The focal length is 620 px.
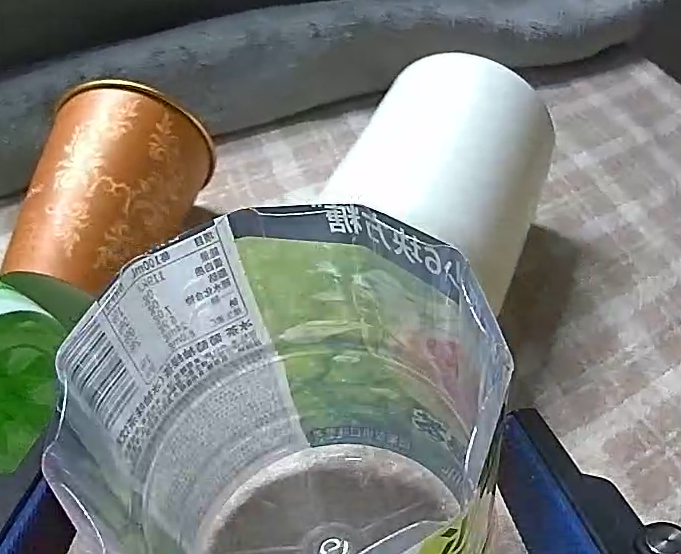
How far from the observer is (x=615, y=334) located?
0.743 feet

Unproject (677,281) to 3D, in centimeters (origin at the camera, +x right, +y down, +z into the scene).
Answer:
(14.9, 0.3, 24.3)

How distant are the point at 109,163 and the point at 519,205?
14.2cm

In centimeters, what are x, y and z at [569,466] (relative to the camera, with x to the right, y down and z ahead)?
(3.9, 3.2, 9.7)

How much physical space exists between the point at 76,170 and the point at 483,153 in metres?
0.140

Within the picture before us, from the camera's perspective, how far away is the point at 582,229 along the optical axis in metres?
0.263

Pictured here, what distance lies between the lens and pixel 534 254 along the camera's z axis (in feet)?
0.834

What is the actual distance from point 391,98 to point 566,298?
106 mm

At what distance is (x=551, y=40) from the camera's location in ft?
1.061

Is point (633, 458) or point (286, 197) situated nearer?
point (633, 458)

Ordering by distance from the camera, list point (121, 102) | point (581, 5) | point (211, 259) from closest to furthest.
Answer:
point (211, 259) < point (121, 102) < point (581, 5)

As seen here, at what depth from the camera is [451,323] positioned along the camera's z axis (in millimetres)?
121

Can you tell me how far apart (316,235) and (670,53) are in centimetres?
53.0

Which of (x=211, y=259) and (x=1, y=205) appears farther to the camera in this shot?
(x=1, y=205)

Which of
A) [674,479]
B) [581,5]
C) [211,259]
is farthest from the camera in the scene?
[581,5]

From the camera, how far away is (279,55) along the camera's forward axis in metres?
0.290

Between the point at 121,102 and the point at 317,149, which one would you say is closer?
the point at 121,102

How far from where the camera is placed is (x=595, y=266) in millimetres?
250

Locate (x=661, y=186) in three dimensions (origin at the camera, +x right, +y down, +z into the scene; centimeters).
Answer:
(16.5, -4.4, 28.1)

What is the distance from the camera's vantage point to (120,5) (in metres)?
0.281

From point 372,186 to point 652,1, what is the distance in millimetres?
285

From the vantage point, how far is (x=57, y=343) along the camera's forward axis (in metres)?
0.183

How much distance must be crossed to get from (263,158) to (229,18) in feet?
0.246
